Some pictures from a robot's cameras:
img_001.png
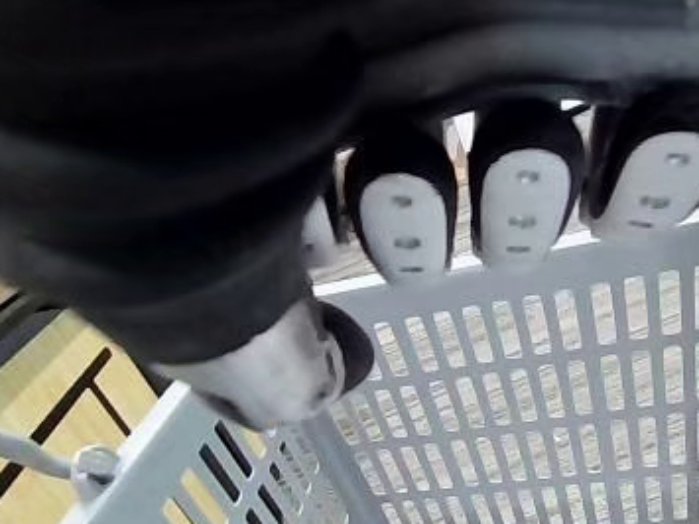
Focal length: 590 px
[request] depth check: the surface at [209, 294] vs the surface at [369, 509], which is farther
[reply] surface at [369, 509]
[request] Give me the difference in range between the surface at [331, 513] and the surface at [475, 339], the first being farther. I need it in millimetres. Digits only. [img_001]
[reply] 50
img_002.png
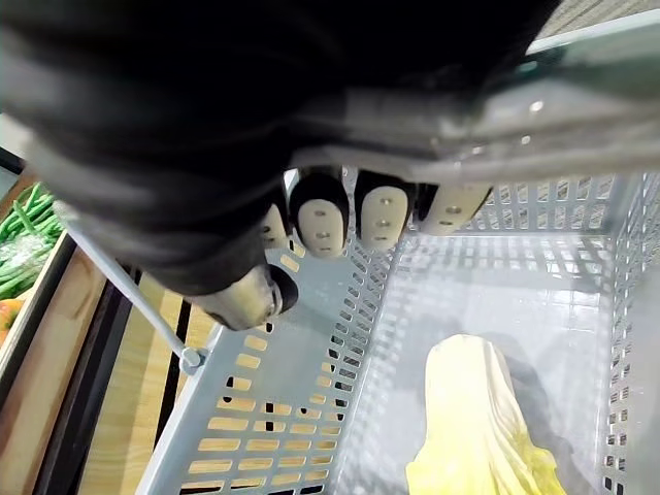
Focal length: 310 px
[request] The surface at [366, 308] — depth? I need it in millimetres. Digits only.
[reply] 305
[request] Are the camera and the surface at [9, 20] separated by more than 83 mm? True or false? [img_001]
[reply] false
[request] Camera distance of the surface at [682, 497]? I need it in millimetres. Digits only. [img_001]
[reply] 319
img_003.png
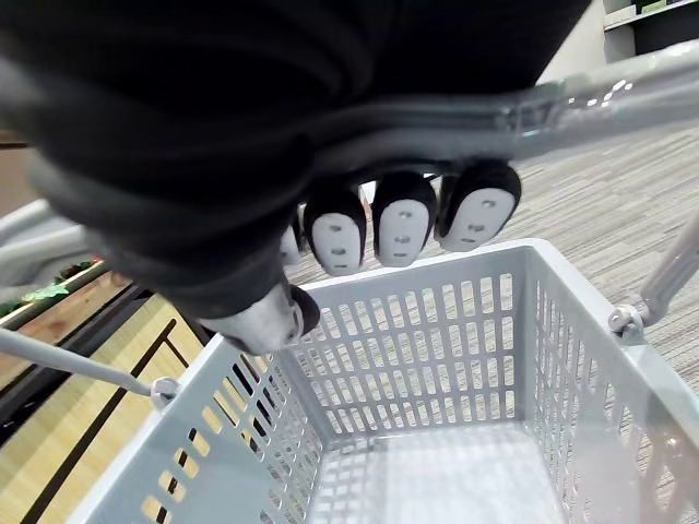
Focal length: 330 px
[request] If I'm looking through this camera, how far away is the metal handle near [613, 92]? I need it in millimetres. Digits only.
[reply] 69
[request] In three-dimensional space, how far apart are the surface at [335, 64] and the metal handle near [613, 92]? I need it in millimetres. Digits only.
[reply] 59
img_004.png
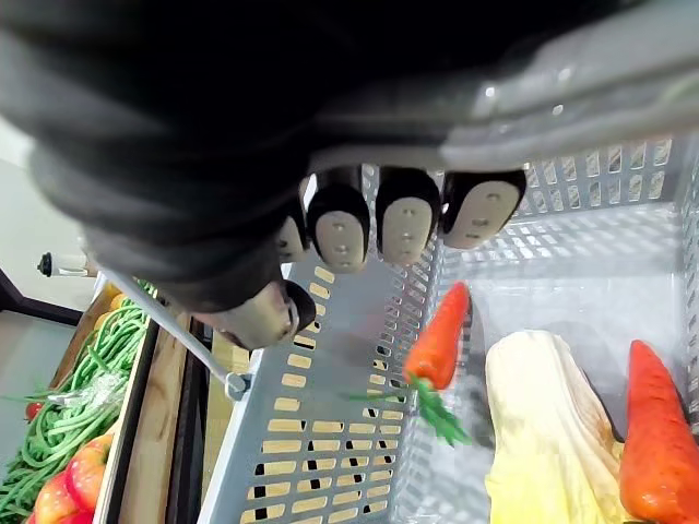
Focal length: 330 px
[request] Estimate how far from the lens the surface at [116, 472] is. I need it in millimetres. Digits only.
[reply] 344
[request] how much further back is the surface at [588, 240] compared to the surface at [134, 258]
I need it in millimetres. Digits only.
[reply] 195
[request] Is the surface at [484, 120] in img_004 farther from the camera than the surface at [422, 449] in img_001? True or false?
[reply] false
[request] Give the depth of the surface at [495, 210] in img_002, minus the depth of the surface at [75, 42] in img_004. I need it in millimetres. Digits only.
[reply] 240
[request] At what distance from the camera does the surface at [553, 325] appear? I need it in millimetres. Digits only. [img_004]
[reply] 261
